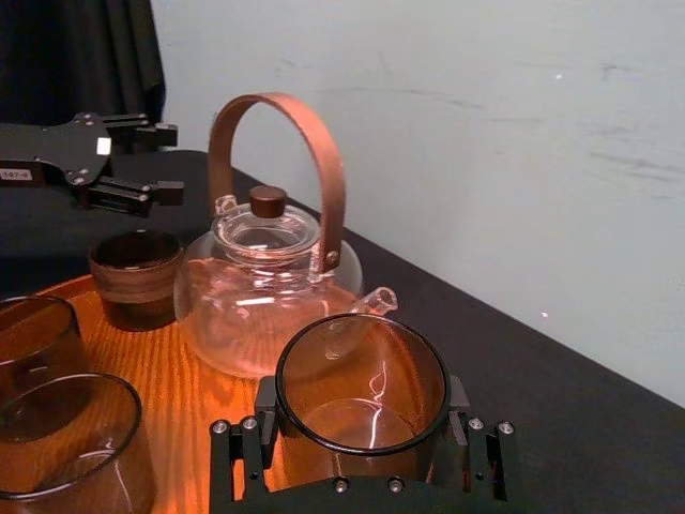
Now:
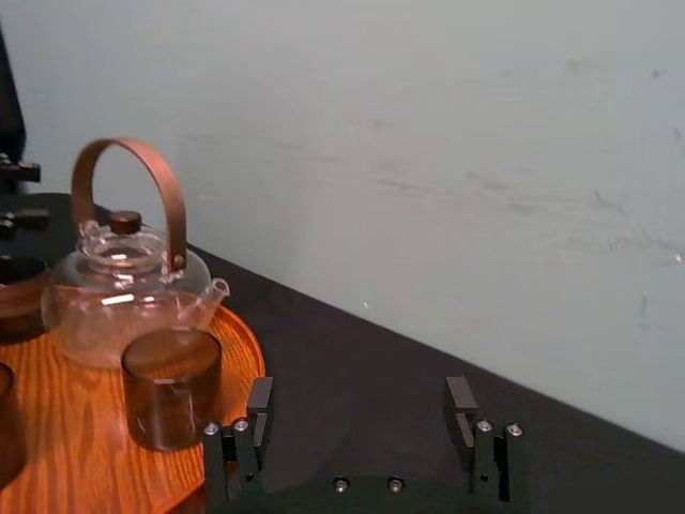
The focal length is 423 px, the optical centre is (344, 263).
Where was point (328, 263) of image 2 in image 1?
[496, 256]
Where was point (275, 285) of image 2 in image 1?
[423, 274]
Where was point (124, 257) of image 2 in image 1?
[265, 247]
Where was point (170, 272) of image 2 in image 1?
[321, 271]
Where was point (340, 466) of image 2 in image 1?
out of view
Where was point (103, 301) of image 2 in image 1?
[238, 302]
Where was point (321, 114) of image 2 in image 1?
[514, 58]
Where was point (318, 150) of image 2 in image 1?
[502, 108]
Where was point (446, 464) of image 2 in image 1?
out of view
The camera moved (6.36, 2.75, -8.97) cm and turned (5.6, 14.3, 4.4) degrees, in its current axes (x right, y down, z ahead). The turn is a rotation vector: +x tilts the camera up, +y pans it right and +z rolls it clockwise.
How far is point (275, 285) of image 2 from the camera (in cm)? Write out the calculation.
Same point in image 1: (423, 274)
Lens distortion: small
Without the rotation = (423, 274) rotated by (-5.6, -14.3, -4.4) degrees = (319, 313)
Shift in x = 319 - 275 = 44 px
Pixels from centre = 319 - 344 = -25 px
Depth = (focal length * move right - pixels from centre * move ahead) / shift = (423 * 6.36 - (-25) * (-8.97)) / 44 = (2690.28 - 224.25) / 44 = 2466.03 / 44 = 56.0 cm
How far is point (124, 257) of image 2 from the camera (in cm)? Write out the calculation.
Same point in image 1: (265, 247)
Lens distortion: small
Without the rotation = (265, 247) rotated by (-5.6, -14.3, -4.4) degrees = (148, 300)
Shift in y = 300 - 257 = 43 px
Pixels from centre = 300 - 263 = 37 px
Depth = (focal length * move down - pixels from centre * move ahead) / shift = (423 * 2.75 - 37 * (-8.97)) / 43 = (1163.25 - (-331.89)) / 43 = 1495.14 / 43 = 34.8 cm
